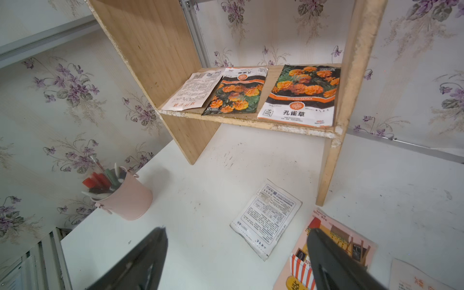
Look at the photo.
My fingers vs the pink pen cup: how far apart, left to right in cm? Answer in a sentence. I'd say 27.0 cm left.
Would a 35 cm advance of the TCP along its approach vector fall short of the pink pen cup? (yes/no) no
